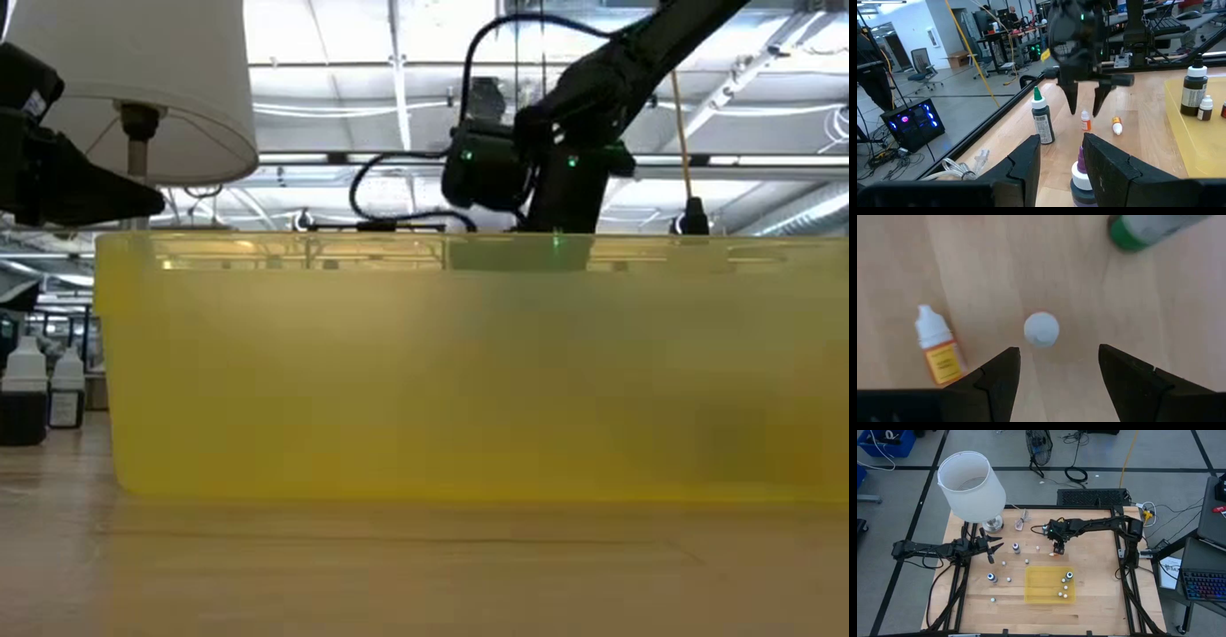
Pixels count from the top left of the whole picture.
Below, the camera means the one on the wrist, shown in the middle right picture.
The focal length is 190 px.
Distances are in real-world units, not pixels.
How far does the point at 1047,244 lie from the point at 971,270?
52 millimetres

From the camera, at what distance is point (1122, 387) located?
8.1cm

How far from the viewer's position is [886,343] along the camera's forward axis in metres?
0.12

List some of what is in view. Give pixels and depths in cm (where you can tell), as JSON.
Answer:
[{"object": "tiny orange bottle", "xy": [938, 353], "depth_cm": 10.4}, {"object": "tiny upright white-capped bottle", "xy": [1041, 328]}]

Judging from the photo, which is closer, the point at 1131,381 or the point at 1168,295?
the point at 1131,381

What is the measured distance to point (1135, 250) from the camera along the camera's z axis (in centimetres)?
11.6

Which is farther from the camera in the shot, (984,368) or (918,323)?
(918,323)

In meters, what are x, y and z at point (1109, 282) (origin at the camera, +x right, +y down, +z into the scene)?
(0.044, -0.024, 0.123)

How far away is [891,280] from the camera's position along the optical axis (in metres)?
0.12

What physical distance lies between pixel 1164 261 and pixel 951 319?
146 millimetres

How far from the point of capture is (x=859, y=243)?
11.4 centimetres

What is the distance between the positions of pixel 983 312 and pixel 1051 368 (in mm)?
58

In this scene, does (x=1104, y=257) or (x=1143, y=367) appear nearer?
(x=1143, y=367)

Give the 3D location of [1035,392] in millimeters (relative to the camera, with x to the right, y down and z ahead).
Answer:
(-5, 49, 124)

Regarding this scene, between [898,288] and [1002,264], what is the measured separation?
67 mm

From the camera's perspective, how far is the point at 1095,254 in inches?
4.80

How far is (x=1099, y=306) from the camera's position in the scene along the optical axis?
12.4cm

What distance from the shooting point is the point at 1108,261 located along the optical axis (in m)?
0.12
